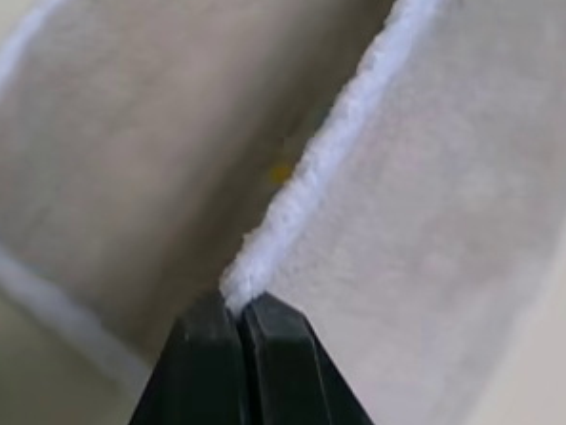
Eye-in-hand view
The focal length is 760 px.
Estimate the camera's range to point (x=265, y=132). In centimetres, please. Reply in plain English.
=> Relative to the camera, point (x=265, y=132) sits at a depth of 21.2 cm.
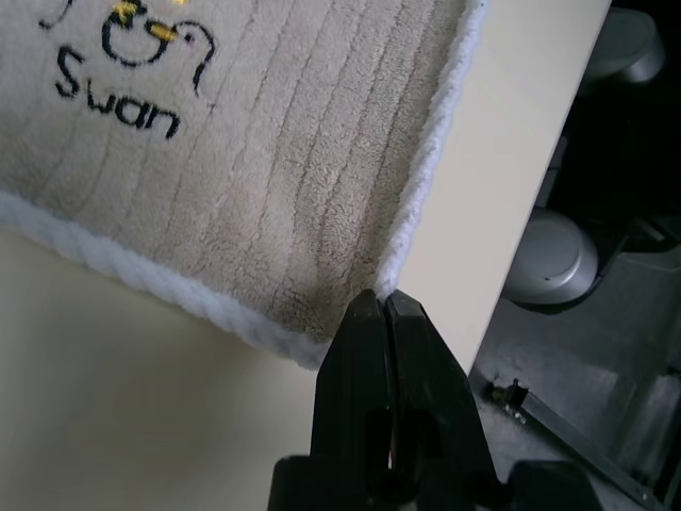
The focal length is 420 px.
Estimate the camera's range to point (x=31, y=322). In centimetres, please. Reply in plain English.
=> Relative to the camera, point (x=31, y=322) sits at a depth of 14.6 cm.
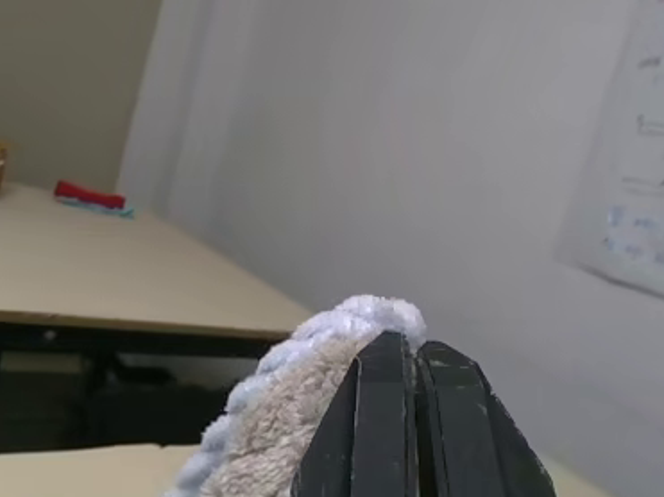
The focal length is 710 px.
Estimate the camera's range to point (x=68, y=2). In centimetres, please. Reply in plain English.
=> Relative to the camera, point (x=68, y=2) sits at a depth of 204.4 cm.
